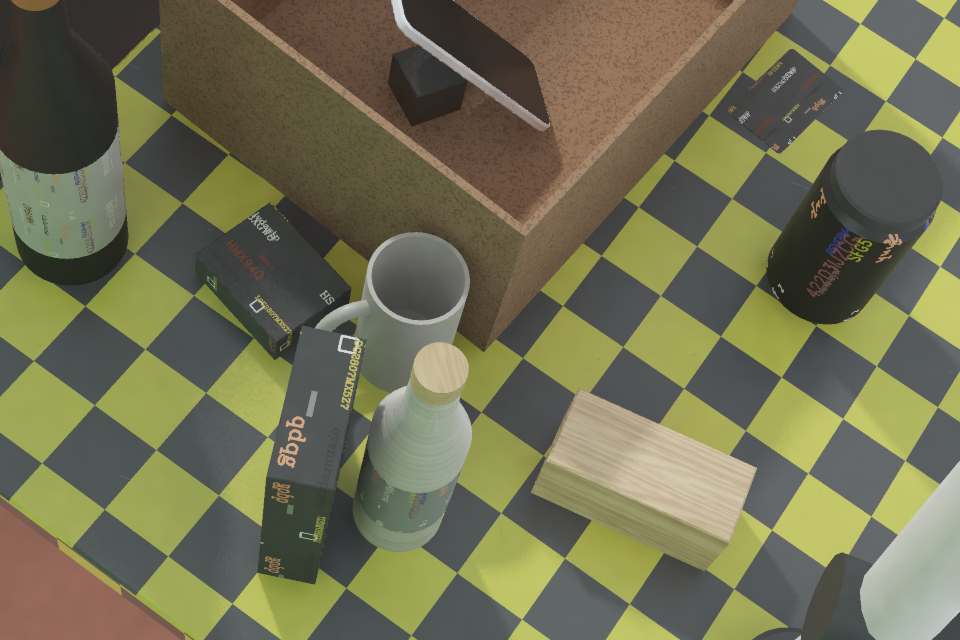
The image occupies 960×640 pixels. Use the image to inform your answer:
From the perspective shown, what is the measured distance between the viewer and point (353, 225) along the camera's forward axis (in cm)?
116.2

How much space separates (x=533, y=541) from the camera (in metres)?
1.115

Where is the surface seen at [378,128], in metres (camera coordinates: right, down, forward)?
(-0.063, -0.119, 1.041)

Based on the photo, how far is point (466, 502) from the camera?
44.09 inches

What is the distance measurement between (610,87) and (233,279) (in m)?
0.337

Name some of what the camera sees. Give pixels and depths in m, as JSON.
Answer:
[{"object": "box", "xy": [271, 279], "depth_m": 1.138}, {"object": "card", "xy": [785, 100], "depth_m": 1.299}]

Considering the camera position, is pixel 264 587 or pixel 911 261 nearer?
pixel 264 587

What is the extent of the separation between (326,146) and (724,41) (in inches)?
11.26

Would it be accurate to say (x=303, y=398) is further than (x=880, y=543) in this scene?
No

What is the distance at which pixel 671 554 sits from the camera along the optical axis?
3.676ft

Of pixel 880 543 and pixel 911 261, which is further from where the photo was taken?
pixel 911 261

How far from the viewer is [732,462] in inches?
43.01

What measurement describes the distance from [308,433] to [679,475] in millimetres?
272

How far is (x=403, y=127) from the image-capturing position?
123.6 cm

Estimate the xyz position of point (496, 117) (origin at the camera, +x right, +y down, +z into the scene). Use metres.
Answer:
(0.012, -0.151, 1.251)

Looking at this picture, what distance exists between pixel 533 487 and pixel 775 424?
0.609ft

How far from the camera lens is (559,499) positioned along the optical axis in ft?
3.670

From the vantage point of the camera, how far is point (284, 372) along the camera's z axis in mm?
1141
